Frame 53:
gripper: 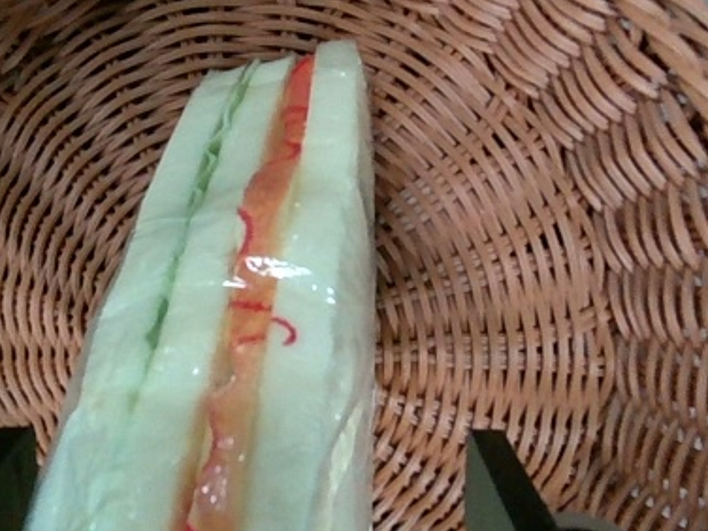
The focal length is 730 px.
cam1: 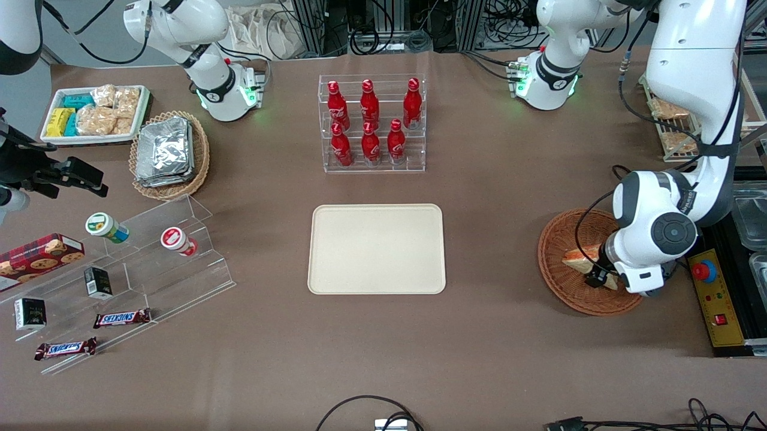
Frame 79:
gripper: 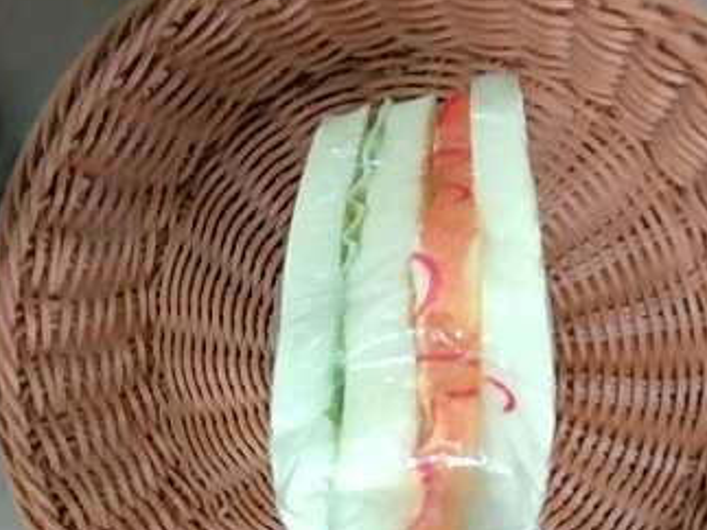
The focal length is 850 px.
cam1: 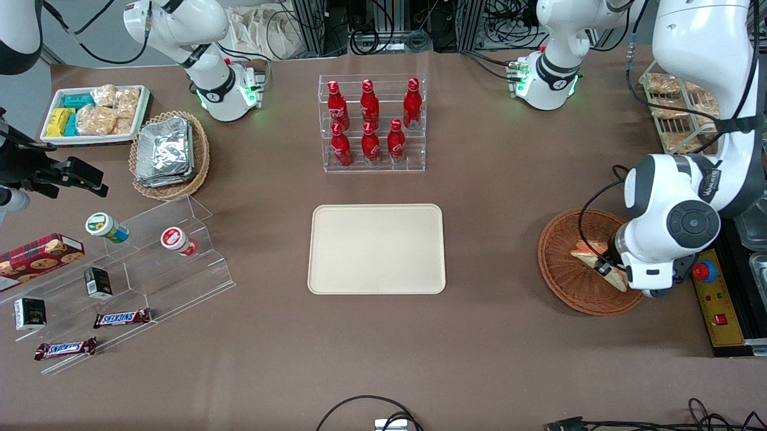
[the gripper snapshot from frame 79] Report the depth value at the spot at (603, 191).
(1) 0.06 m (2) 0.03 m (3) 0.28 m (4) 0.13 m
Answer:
3
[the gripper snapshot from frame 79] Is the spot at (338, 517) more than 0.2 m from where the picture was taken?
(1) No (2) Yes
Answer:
1
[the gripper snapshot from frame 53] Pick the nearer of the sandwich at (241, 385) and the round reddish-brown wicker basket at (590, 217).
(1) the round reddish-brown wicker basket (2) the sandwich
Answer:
2
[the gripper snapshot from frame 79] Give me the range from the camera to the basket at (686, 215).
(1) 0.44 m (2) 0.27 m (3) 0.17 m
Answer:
2
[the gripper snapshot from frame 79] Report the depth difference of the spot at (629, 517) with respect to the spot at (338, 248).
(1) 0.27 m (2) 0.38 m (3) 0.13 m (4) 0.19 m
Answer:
3
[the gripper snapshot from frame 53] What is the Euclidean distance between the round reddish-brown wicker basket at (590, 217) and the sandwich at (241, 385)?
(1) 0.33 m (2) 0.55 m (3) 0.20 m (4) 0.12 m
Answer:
4
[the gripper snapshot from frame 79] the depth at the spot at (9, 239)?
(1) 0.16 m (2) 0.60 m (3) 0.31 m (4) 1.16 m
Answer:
3
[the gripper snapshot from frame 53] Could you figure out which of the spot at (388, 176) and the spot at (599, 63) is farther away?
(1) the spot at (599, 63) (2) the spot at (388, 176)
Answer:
2
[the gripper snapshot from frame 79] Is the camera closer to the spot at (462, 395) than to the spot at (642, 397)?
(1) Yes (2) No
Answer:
1
